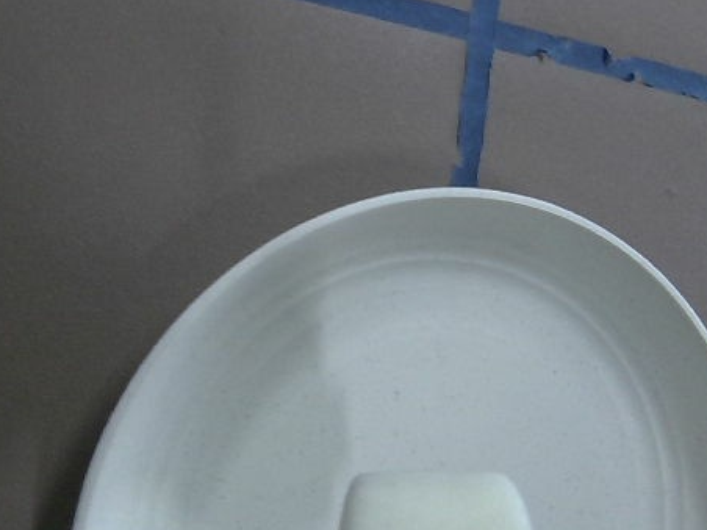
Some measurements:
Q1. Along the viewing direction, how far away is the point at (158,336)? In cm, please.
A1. 20.7 centimeters.

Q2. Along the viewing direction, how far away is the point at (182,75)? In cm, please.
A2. 21.2 centimeters.

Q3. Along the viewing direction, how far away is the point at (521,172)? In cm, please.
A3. 24.0 centimeters.

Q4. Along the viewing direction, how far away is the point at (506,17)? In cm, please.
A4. 24.1 centimeters.

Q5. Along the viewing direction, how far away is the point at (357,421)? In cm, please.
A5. 21.7 centimeters.

